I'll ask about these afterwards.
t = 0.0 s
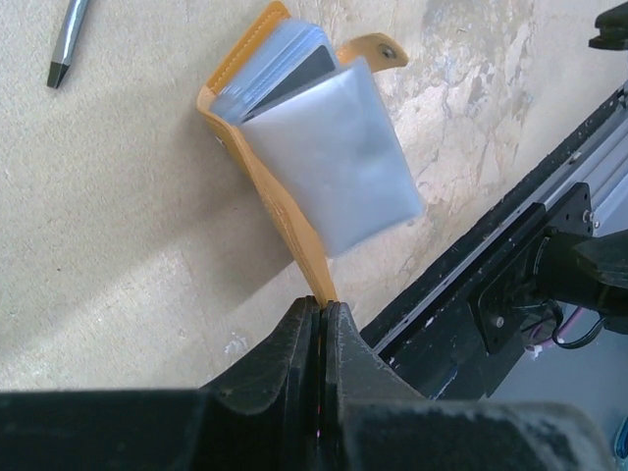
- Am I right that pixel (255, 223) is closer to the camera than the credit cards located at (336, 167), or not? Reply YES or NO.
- NO.
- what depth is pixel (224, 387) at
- ~7.4 centimeters.
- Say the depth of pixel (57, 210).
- ~17.2 centimeters.
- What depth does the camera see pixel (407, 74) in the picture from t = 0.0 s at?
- ~26.3 centimeters.
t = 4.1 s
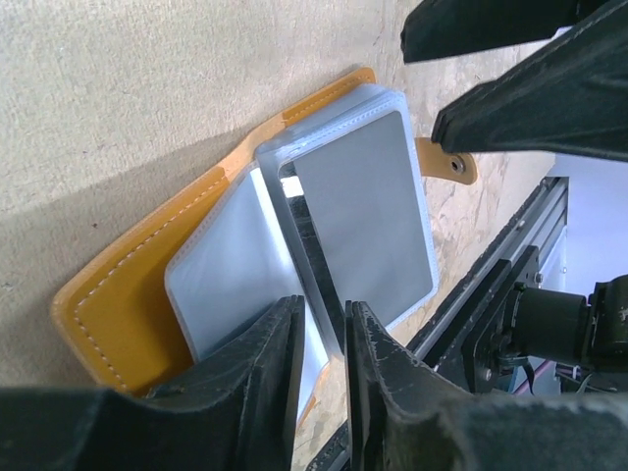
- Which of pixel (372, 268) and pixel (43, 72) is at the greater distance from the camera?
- Pixel (372, 268).
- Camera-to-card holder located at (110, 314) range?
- ~10.4 centimeters.
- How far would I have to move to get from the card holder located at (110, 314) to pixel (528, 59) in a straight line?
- ~11.8 centimeters.
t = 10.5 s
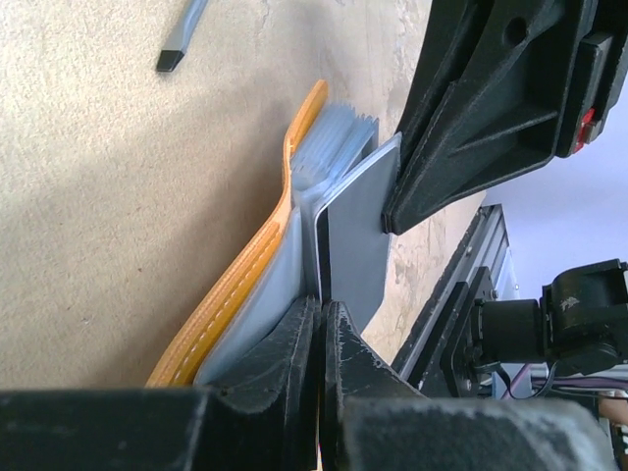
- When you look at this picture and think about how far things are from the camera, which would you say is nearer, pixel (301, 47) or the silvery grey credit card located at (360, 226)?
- The silvery grey credit card located at (360, 226).
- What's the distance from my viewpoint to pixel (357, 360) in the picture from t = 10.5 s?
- ~8.8 centimeters.
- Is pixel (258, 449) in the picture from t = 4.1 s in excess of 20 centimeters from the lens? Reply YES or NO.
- NO.
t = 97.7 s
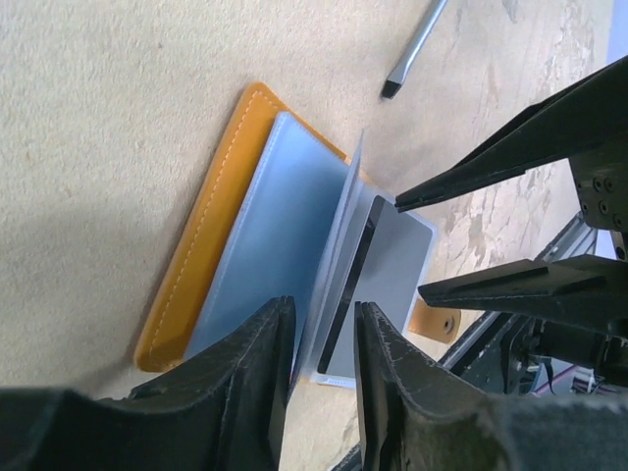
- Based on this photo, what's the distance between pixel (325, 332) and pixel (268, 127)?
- ~9.0 centimeters.
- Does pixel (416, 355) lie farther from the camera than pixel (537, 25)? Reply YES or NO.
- NO.
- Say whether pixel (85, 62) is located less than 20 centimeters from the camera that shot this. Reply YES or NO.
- YES.
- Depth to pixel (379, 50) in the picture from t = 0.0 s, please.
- ~22.1 centimeters.
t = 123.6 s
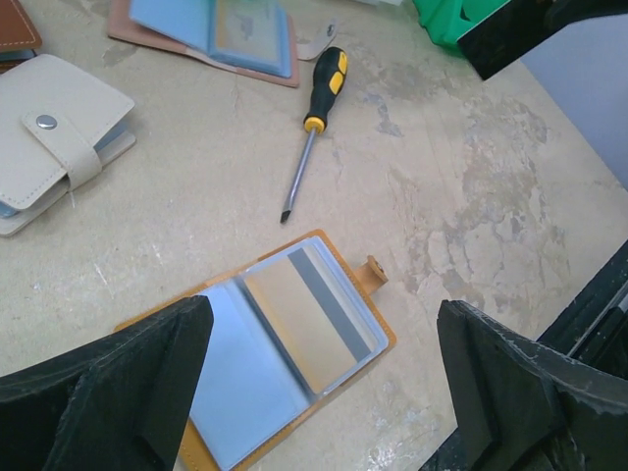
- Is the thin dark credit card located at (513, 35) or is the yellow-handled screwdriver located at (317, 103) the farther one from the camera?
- The yellow-handled screwdriver.
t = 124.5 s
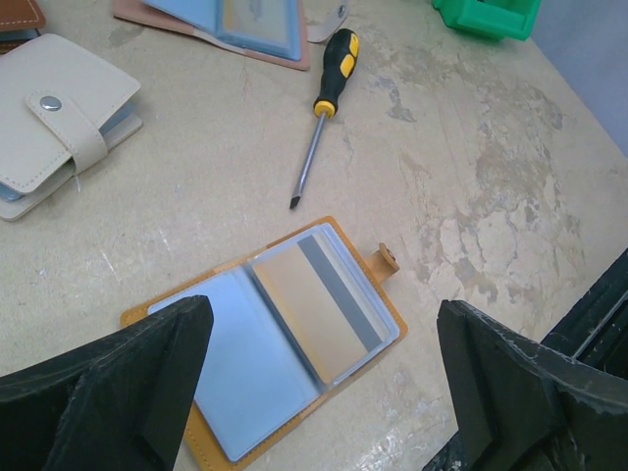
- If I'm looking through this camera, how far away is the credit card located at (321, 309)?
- ~26.8 centimeters.
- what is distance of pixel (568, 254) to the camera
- ~41.5 centimeters.
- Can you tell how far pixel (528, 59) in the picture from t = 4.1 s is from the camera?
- ~9.8 centimeters.
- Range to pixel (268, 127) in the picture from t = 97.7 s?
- ~15.5 centimeters.
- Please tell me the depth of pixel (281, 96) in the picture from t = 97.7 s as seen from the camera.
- ~16.6 centimeters.
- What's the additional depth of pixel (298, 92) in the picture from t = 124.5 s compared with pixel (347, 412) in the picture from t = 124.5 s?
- ~10.7 centimeters.
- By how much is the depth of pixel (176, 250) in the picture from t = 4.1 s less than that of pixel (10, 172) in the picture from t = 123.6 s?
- 12.4 centimeters.
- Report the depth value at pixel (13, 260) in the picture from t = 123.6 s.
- ~24.3 centimeters.
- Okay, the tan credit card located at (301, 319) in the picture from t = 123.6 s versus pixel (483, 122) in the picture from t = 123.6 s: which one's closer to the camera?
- The tan credit card located at (301, 319) in the picture from t = 123.6 s.
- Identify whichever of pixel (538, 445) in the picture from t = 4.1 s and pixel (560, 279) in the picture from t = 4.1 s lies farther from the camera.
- Pixel (560, 279) in the picture from t = 4.1 s.
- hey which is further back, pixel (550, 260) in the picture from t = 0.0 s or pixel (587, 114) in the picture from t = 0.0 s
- Pixel (587, 114) in the picture from t = 0.0 s.
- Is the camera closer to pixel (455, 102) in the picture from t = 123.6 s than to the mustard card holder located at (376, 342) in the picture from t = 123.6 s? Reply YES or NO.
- NO.
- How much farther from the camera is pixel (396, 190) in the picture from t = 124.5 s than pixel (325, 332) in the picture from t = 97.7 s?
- 17.7 centimeters.
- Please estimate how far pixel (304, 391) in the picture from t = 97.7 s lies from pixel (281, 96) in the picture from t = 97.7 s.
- ~13.8 centimeters.
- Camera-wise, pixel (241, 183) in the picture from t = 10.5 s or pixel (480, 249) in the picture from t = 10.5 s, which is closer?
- Pixel (241, 183) in the picture from t = 10.5 s.
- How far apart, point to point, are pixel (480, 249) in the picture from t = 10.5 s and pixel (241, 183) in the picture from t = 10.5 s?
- ~42.0 centimeters.
